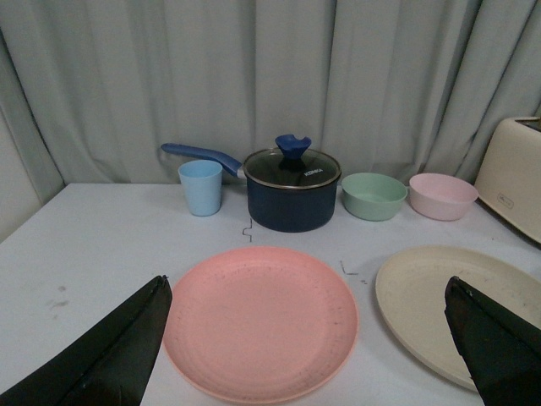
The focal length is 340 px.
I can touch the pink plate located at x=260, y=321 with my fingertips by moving 2.0 centimetres to the left, 25.3 centimetres down and 20.6 centimetres forward.
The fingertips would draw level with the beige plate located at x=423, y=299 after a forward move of 24.0 centimetres.
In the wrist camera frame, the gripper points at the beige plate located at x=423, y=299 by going down.
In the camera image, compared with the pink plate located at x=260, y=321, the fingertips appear higher.
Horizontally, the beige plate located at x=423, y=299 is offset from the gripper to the right.
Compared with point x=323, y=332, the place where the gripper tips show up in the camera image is higher.
